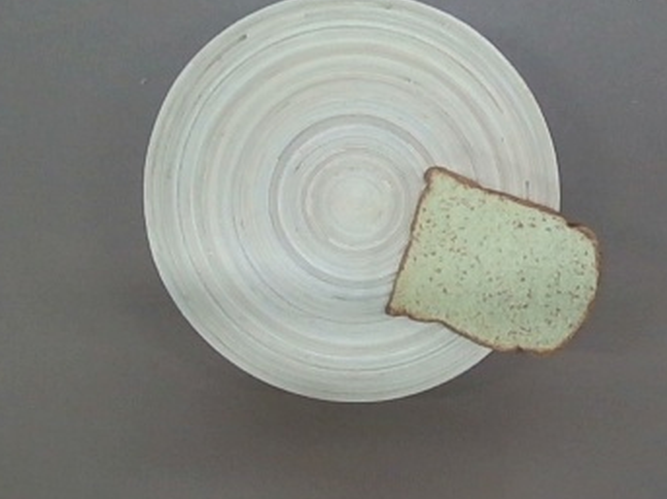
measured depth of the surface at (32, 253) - 621 millimeters
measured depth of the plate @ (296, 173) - 581 millimeters
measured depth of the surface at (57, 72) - 593 millimeters
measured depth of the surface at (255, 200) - 584 millimeters
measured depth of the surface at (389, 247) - 585 millimeters
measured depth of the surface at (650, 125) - 563 millimeters
